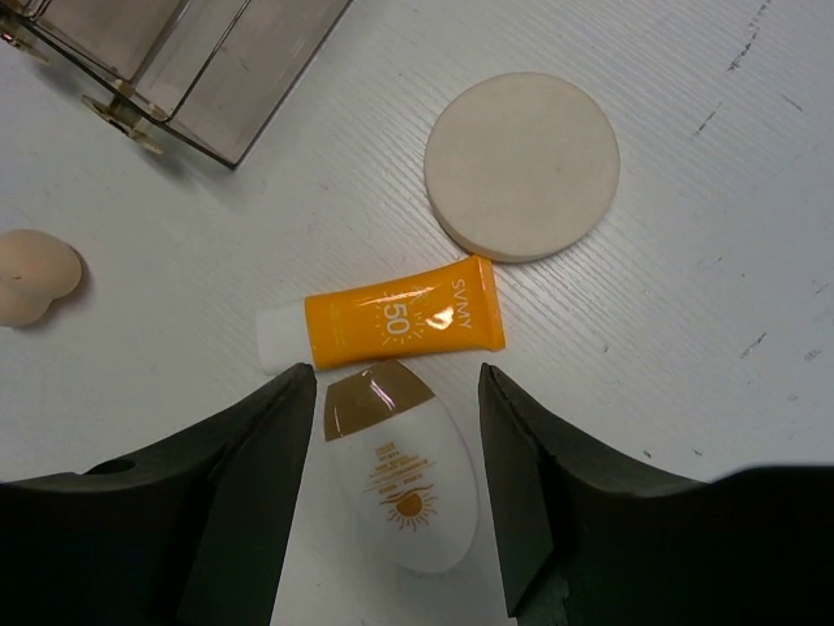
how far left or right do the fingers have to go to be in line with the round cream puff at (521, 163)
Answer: right: 0.053 metres
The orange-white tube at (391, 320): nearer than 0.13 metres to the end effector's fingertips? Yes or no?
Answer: yes
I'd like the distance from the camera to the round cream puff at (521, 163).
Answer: 0.232 metres
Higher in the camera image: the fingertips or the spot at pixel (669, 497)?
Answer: the fingertips
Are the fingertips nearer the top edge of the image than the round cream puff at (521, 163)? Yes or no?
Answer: no
